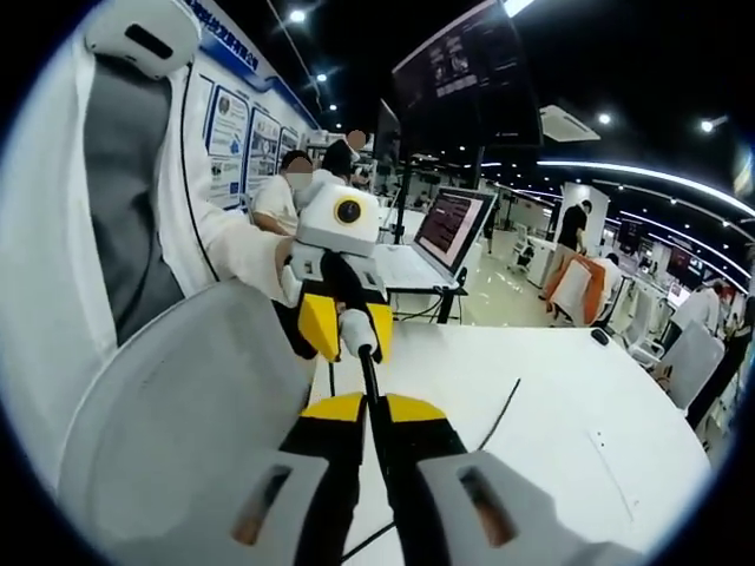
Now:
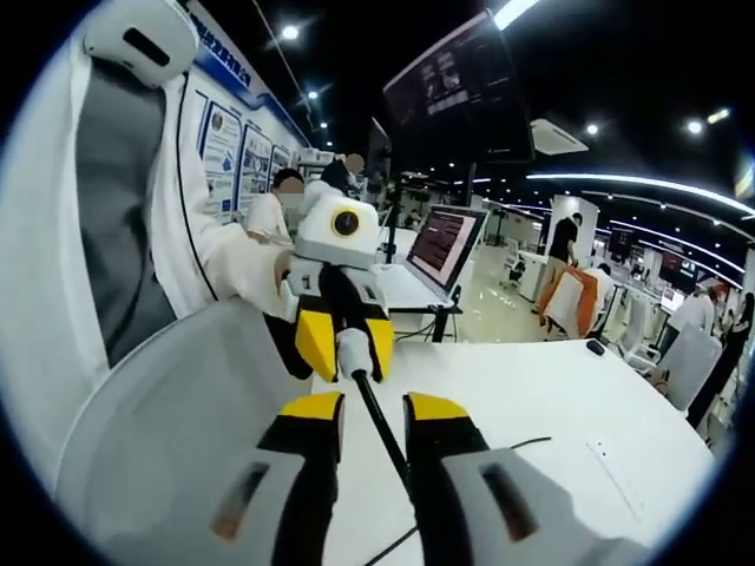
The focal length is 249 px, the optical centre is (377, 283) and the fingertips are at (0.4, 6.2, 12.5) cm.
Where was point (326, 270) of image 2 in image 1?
[327, 256]
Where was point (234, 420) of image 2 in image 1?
[240, 401]
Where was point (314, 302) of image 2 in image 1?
[316, 286]
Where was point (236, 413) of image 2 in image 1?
[242, 393]
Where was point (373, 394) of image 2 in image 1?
[374, 373]
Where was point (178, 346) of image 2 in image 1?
[184, 325]
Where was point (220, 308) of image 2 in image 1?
[223, 288]
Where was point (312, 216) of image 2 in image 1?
[314, 204]
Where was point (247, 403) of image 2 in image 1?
[252, 384]
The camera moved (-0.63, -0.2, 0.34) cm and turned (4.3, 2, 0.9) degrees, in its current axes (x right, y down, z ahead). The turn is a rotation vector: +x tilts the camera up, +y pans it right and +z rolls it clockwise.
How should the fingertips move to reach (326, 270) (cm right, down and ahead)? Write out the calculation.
In image 1: (327, 256)
Lens distortion: small
Without the rotation = (327, 256) rotated by (-4.3, -2, -0.9) degrees = (318, 276)
Parallax in x = 318 - 326 = -8 px, too small to triangulate
Estimated depth ~ 22.9 cm
Right of the camera = (x - centre x) * depth / focal length = (326 - 377) * 22.9 / 249 = -4.7 cm
Down from the camera = (y - centre y) * depth / focal length = (270 - 283) * 22.9 / 249 = -1.2 cm
From the fingertips = (right, down, depth) - fingertips = (-4.7, -1.2, 22.9) - (0.4, 6.2, 12.5) = (-5.1, -7.4, 10.4) cm
Between the fingers? no
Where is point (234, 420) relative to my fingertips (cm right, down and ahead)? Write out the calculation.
In image 1: (240, 401)
Lens distortion: too large to triangulate
Estimated depth ~ 23.8 cm
Right of the camera ~ -17.8 cm
Down from the camera ~ 17.1 cm
From the fingertips = (right, down, depth) - fingertips = (-17.8, 17.1, 23.8) - (0.4, 6.2, 12.5) = (-18.2, 10.9, 11.3) cm
Between the fingers? no
